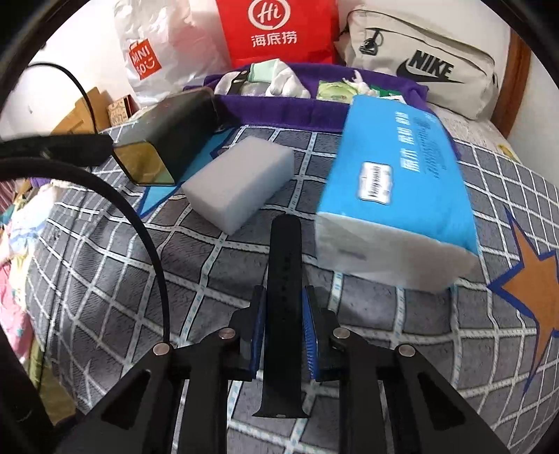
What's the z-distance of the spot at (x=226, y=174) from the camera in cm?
15.0
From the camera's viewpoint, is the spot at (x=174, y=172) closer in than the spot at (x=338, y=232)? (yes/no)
No.
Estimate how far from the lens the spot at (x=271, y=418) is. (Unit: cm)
8.9
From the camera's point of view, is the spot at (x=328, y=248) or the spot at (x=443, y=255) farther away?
spot at (x=328, y=248)
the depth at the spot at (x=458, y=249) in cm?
7.4
